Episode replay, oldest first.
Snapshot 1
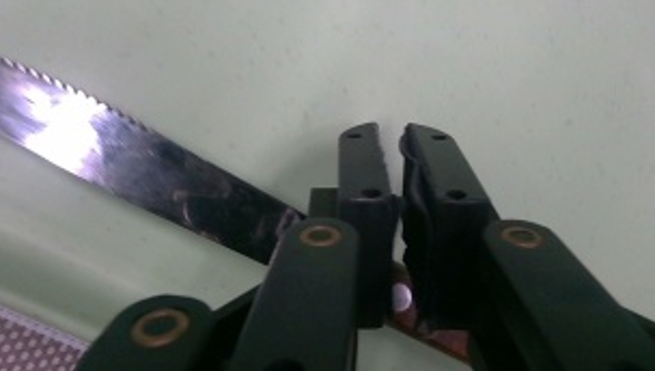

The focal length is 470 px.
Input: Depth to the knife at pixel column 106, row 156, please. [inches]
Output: 4 inches.
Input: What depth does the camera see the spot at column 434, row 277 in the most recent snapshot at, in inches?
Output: 3 inches.
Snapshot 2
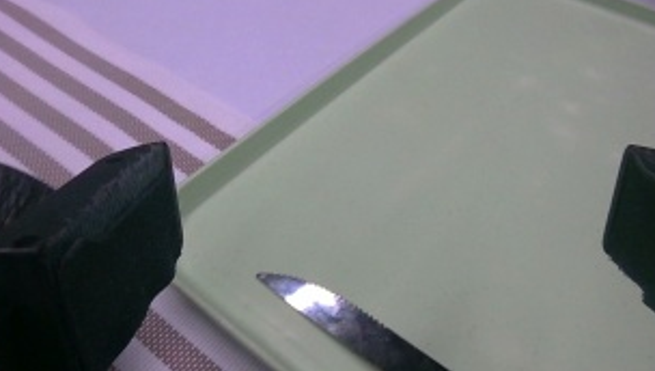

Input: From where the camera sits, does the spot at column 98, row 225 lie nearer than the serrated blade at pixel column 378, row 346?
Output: Yep.
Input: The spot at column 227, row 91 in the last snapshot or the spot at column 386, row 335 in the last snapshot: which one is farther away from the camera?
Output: The spot at column 227, row 91 in the last snapshot.
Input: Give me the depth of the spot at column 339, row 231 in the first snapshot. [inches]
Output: 3 inches.
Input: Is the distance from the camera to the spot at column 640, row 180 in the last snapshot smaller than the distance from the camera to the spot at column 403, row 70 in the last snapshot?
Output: Yep.
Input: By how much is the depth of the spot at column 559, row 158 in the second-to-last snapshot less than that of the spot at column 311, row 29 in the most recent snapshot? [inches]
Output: 8 inches.
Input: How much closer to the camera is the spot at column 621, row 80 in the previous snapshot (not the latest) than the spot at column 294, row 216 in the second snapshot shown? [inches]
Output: 3 inches.
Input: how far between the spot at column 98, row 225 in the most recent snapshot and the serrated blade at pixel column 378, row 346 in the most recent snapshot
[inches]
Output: 5 inches.
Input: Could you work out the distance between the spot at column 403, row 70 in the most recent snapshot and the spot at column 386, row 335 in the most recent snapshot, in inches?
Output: 7 inches.
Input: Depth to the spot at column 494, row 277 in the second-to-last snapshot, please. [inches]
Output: 3 inches.
